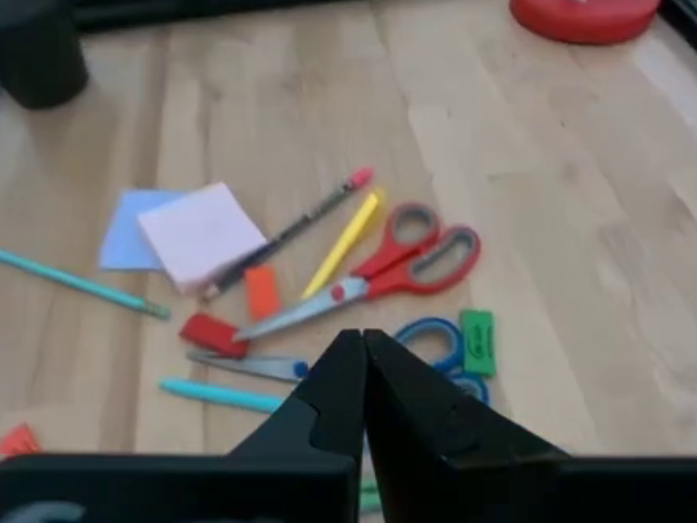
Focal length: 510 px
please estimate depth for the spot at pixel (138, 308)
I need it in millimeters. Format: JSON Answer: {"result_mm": 359}
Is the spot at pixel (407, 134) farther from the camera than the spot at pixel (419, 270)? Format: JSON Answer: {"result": true}
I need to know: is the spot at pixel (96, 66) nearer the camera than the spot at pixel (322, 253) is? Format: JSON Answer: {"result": false}
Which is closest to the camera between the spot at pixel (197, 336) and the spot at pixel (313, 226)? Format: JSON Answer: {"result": "spot at pixel (197, 336)"}
